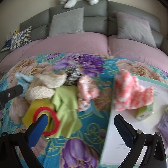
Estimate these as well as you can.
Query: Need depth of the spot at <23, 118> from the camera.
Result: That's 13.7 cm.
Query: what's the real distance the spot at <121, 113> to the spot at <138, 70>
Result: The distance is about 20.8 cm.
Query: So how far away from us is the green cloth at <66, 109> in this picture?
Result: Estimated at 16.1 cm.
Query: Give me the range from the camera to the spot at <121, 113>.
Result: 16.1 cm, roughly.
